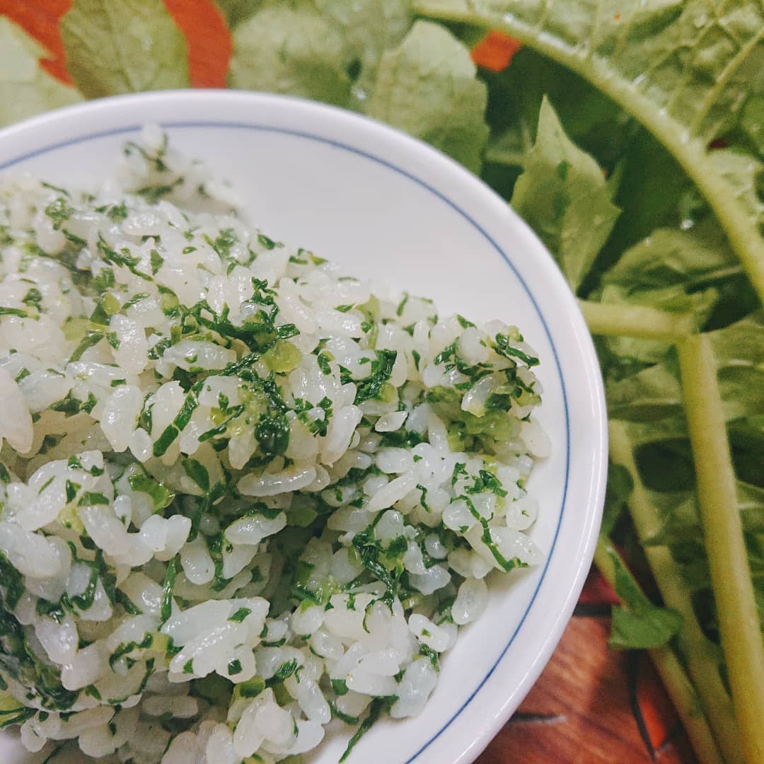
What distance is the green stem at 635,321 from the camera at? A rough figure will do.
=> About 19 centimeters from the camera.
